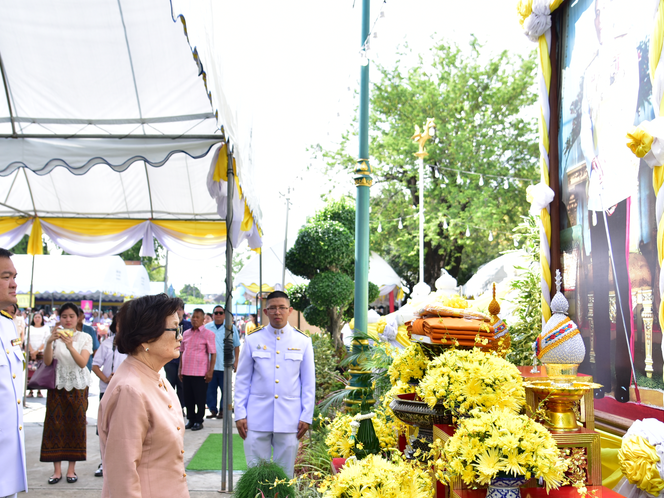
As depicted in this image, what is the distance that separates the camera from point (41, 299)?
29.9 metres

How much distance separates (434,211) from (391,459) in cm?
1817

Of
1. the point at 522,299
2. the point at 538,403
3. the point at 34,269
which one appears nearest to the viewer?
the point at 538,403

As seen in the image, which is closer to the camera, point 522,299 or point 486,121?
point 522,299

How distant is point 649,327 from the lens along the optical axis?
9.45ft

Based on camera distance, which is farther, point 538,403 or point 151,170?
point 151,170

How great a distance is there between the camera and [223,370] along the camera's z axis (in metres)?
9.93

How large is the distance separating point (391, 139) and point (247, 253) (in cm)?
790

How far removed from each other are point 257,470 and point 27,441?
219 inches

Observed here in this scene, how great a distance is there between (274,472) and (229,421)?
1.76m

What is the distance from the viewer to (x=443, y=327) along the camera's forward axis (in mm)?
2882

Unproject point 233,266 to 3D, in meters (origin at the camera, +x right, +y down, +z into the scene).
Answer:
(-1.40, 0.24, 7.81)

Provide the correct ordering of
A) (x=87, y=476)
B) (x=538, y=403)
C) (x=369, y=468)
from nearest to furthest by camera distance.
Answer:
(x=369, y=468) < (x=538, y=403) < (x=87, y=476)

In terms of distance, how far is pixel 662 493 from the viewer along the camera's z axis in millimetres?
2408

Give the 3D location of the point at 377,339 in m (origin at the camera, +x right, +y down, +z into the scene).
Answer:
(0.52, 1.05, 6.48)

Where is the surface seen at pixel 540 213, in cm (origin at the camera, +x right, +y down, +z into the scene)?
(144, -24, 396)

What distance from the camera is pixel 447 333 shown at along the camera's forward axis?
287cm

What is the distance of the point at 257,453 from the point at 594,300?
3.24m

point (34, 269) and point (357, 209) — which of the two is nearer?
point (357, 209)

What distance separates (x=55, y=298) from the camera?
96.1ft

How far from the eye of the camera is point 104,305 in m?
45.7

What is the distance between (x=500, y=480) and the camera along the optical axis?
2.31m

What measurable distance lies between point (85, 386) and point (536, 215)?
4.98 m
